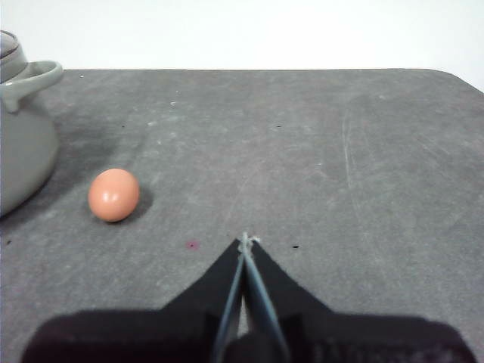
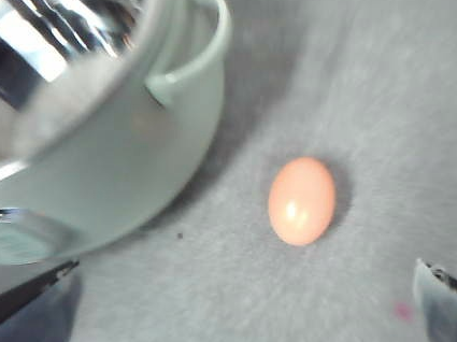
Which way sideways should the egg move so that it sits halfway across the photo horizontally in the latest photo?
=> Left.
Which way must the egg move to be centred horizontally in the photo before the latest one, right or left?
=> Right.
